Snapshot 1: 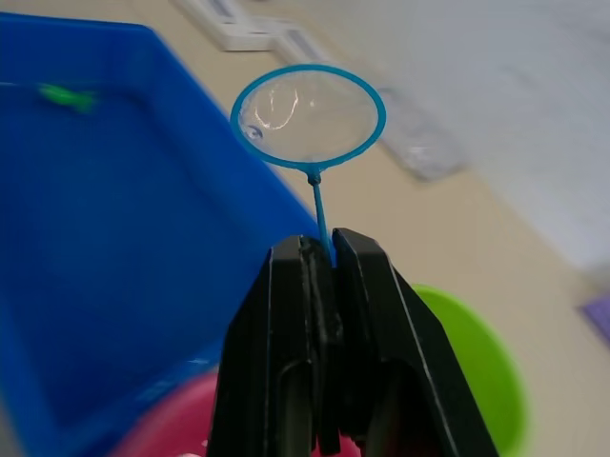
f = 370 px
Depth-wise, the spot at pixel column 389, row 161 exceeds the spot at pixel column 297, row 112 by 14.3 inches.
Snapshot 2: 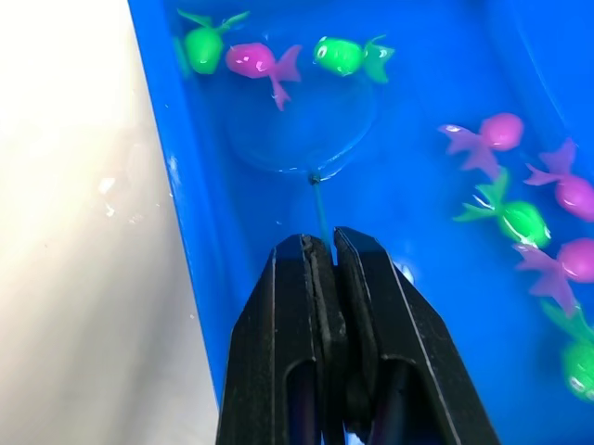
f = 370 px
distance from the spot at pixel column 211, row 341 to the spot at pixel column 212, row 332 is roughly 0.1 inches
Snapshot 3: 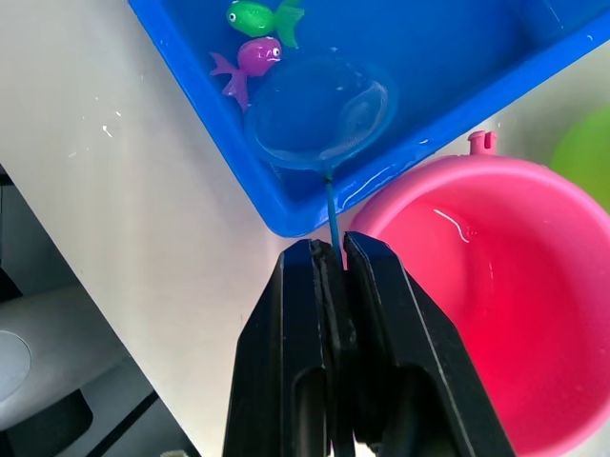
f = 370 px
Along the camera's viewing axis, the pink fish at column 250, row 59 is 7.3 inches out.
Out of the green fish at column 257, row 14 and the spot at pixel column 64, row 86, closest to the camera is the green fish at column 257, row 14.
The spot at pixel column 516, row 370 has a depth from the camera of 7.0 inches.
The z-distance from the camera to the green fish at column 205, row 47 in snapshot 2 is 6.5 inches.
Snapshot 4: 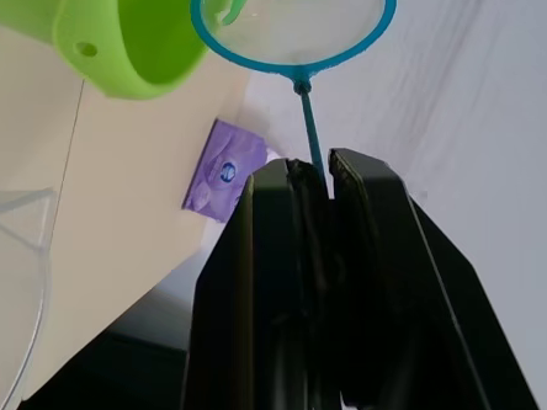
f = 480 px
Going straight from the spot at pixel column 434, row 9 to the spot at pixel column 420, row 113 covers 5.7 inches.
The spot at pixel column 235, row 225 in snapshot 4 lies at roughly 2.7 inches from the camera.
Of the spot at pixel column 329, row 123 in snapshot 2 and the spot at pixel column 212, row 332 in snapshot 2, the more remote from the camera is the spot at pixel column 329, row 123 in snapshot 2.
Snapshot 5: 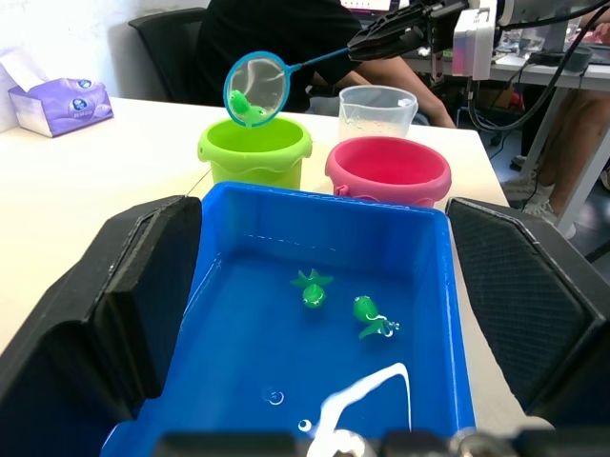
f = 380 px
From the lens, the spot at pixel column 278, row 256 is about 13.3 inches away.
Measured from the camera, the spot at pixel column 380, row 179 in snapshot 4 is 2.9 inches away.
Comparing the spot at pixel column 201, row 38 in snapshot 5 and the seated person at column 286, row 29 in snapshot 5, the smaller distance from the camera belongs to the seated person at column 286, row 29 in snapshot 5.
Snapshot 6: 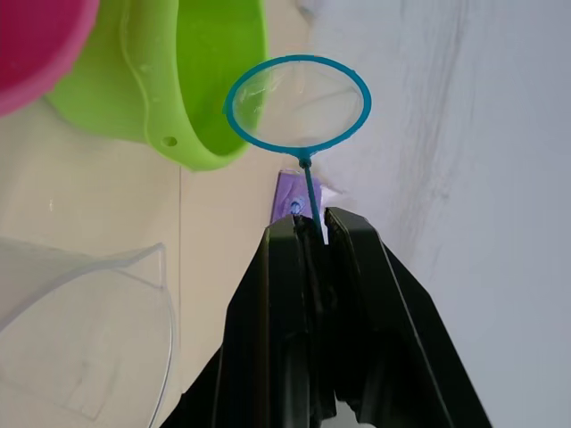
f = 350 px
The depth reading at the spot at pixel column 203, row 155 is 7.2 inches.
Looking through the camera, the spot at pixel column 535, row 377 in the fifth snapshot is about 2.6 inches away.
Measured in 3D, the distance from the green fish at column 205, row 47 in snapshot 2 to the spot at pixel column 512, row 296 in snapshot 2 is 6.9 inches.
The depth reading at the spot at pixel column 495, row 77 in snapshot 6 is 23.4 inches.
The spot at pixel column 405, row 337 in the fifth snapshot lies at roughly 10.6 inches from the camera.
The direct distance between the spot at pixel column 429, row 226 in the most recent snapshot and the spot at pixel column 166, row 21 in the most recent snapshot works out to 25.6 inches.
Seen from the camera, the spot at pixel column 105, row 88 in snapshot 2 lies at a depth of 7.6 inches.
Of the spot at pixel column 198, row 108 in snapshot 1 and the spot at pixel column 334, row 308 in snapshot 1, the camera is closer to the spot at pixel column 334, row 308 in snapshot 1.
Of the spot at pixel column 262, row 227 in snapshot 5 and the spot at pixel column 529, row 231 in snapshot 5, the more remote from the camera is the spot at pixel column 262, row 227 in snapshot 5.
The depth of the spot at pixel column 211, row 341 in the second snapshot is 3.6 inches.
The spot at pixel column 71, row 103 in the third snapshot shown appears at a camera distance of 8.4 inches.
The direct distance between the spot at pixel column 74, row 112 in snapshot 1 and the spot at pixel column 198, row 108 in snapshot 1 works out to 4.1 inches.
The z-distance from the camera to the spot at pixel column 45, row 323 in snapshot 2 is 6.3 inches.
